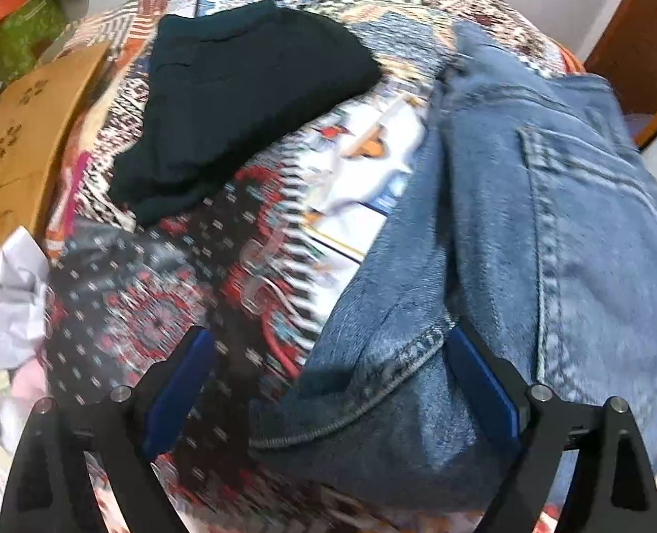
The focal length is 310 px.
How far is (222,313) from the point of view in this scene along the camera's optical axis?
16.9cm

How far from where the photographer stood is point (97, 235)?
0.732ft

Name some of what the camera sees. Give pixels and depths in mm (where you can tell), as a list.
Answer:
- patchwork bedspread [238,283]: 169 mm
- wooden board [14,161]
- folded black garment [238,96]: 238 mm

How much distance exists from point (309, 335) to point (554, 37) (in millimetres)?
2432

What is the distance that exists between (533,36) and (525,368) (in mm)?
574

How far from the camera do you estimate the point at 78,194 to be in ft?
0.726

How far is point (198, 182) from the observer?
0.787ft

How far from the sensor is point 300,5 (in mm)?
367

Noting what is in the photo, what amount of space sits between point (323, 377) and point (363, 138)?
0.146 metres

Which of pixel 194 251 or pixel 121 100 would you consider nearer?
pixel 194 251

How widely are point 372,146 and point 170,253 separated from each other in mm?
182

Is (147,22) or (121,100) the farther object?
(147,22)

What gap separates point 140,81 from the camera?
12.26 inches

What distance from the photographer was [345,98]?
0.723ft

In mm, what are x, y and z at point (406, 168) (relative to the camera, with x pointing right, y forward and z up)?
(47, 176, 58)

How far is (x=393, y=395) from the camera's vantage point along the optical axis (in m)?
0.096

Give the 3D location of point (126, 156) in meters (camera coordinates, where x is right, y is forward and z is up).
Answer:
(-0.197, 0.243, 0.104)

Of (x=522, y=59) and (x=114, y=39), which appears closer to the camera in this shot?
(x=522, y=59)
